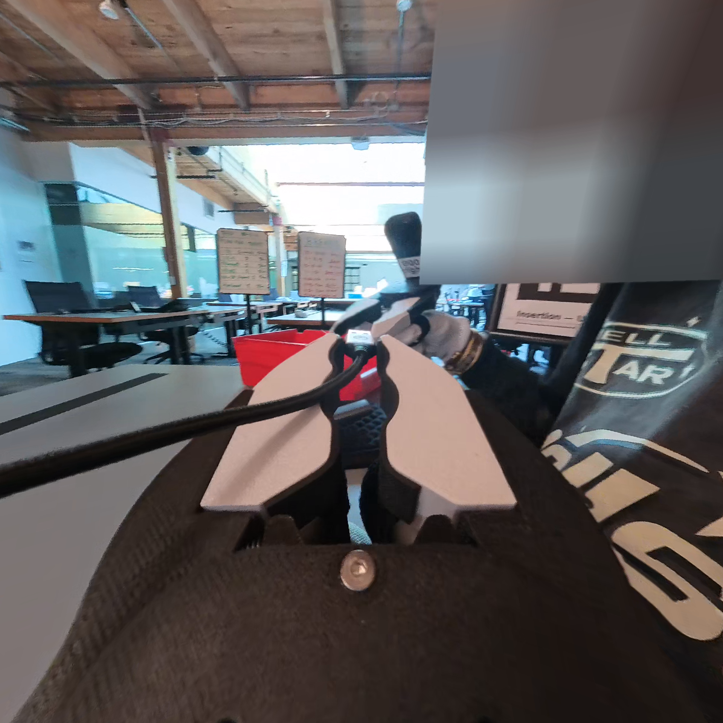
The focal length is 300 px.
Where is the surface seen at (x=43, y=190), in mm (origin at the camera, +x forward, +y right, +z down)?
(4347, -4558, -2448)

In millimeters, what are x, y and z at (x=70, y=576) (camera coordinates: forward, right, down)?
(203, -194, 143)

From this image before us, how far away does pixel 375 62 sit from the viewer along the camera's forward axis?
3.380 m

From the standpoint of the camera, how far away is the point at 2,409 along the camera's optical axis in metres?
0.494

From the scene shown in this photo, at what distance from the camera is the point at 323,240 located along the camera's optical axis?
154.8cm

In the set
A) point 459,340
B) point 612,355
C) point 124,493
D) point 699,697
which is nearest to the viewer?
point 699,697

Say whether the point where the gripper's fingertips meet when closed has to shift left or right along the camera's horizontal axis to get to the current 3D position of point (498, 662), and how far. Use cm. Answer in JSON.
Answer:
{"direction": "right", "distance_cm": 1.9}

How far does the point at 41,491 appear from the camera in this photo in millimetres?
290

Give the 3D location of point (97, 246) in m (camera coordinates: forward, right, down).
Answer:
(4.627, -4.029, -1.749)

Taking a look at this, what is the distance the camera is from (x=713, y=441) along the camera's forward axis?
160 mm

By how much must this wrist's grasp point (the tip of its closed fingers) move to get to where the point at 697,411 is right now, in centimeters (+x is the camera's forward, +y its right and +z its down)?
(2.7, 19.0, 3.8)

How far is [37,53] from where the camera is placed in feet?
10.889

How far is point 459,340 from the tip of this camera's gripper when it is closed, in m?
0.253

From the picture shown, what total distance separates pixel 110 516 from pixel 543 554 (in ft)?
1.098

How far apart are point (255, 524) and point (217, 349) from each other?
204.25 inches

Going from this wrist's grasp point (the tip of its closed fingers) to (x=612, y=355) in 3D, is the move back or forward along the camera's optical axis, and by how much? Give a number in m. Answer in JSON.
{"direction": "forward", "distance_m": 0.098}

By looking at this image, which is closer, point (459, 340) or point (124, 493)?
point (124, 493)

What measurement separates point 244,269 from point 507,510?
5.590ft

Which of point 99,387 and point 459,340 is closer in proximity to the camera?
point 459,340

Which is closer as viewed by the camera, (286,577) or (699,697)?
(286,577)

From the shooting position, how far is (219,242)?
1.516m

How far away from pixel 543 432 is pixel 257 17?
4331mm

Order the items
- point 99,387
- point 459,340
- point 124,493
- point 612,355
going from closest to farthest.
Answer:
point 612,355, point 124,493, point 459,340, point 99,387

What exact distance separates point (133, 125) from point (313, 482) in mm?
5703

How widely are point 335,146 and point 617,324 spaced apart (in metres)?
5.639

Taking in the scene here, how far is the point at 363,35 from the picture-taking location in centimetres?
303.5

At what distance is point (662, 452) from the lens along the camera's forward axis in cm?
17.6
